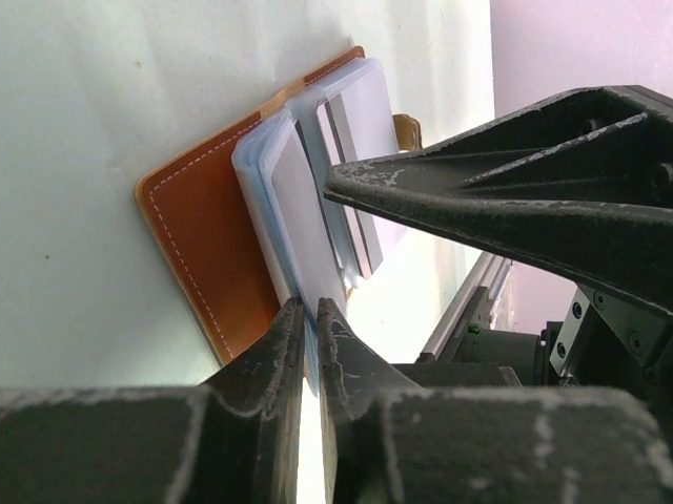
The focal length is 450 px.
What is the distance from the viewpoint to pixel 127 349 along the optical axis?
11.9 centimetres

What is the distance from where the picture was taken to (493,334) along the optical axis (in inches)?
15.84

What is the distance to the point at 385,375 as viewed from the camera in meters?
0.085

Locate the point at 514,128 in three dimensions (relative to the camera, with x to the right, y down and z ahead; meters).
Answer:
(0.051, -0.035, 0.131)

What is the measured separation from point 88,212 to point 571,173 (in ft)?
0.398

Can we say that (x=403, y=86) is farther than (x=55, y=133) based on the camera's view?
Yes

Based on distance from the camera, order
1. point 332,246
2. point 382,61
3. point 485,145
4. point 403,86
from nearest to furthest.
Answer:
1. point 485,145
2. point 332,246
3. point 382,61
4. point 403,86

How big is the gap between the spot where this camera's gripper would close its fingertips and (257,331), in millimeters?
24

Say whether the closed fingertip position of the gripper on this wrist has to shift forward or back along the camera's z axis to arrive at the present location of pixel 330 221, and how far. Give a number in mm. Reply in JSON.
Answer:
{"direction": "forward", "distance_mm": 42}

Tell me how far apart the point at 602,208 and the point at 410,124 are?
6.30 inches

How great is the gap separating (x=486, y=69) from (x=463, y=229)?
475 mm

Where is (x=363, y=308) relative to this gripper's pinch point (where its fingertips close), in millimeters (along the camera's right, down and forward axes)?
(23, 12, 100)

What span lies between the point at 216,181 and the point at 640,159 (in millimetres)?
116

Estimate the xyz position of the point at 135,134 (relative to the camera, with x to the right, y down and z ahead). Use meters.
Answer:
(-0.055, -0.032, 0.120)

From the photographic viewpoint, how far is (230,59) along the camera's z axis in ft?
0.500

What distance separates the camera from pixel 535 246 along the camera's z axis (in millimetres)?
99

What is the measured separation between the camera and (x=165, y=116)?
0.424 feet

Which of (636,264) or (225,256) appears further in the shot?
(225,256)

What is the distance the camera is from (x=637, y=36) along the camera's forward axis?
1.736 ft

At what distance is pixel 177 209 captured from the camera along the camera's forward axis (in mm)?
128

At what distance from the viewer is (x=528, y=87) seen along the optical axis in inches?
23.50

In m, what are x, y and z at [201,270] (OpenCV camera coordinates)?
(-0.042, 0.006, 0.137)

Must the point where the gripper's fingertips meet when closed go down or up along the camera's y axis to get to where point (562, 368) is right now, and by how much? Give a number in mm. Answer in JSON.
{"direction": "down", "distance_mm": 26}

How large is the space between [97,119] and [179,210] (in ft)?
0.104

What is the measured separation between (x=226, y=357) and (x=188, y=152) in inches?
2.65

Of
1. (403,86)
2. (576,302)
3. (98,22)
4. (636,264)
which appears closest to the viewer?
(636,264)

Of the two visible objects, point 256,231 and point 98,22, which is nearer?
point 98,22
